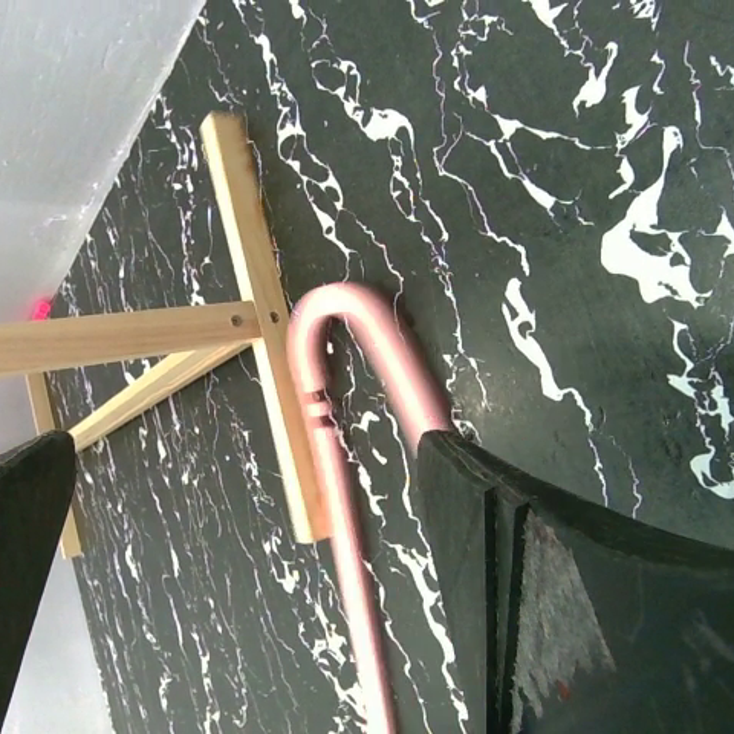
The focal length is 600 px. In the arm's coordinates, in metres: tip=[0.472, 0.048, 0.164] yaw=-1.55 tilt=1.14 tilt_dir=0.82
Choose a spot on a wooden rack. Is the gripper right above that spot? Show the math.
Wooden rack: pixel (201, 337)
Where the gripper would land: (570, 377)
Error right in the picture ≈ -0.180 m
Error up in the picture ≈ -0.001 m
Picture right, in the arm's axes = (cos(yaw), sin(yaw)) = (cos(-1.55), sin(-1.55)) = (0.021, -1.000)
Picture up, in the arm's axes = (-sin(yaw), cos(yaw)) = (1.000, 0.021)
Move = error right * picture right + error up * picture up = -0.180 * (0.021, -1.000) + (-0.001) * (1.000, 0.021) = (-0.005, 0.180) m
Goal = tip + move = (0.472, 0.048) + (-0.005, 0.180) = (0.467, 0.228) m
Distance to move = sqrt((-0.005)^2 + 0.180^2) = 0.180 m
Lined up (within 0.02 m)? 0.180 >= 0.02, so no
